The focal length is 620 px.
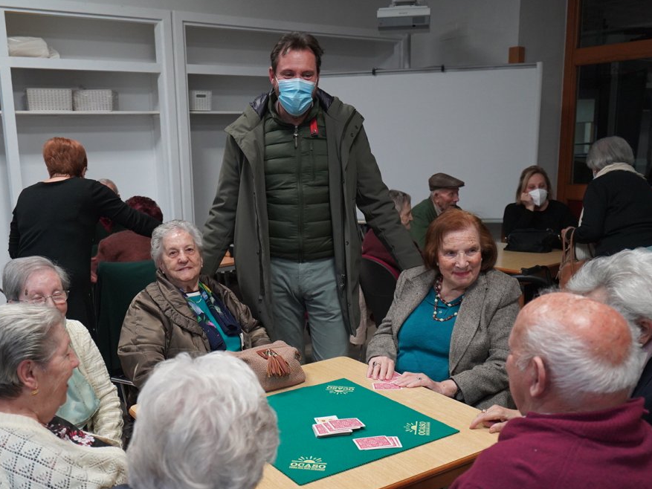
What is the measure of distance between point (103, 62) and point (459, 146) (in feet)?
10.1

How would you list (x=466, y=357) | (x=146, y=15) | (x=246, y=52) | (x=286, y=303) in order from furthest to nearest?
(x=246, y=52) > (x=146, y=15) > (x=286, y=303) > (x=466, y=357)

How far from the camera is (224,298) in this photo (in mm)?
2586

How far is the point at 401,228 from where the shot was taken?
2.70 meters

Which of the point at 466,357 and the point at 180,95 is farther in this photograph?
the point at 180,95

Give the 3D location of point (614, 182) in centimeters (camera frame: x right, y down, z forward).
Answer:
(166, -36, 369)

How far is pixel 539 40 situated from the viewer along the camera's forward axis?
5.90 metres

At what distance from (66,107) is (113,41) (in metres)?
0.78

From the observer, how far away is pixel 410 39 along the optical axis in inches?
245

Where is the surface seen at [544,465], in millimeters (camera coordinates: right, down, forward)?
(373, 379, 1087)

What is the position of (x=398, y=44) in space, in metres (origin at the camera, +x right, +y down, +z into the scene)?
(0.75, -2.10, 6.60)

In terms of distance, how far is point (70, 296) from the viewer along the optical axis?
3.17m

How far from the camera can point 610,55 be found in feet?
18.6

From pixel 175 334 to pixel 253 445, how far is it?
4.54ft

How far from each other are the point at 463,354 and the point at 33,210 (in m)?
2.19

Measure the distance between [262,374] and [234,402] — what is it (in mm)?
977

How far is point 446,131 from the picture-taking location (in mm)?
5538

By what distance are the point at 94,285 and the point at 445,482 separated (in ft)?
8.73

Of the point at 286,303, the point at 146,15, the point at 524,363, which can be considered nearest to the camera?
the point at 524,363

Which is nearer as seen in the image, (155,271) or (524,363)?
(524,363)

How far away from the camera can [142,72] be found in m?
5.15

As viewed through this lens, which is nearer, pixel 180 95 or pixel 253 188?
pixel 253 188

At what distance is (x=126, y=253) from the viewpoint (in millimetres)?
3311
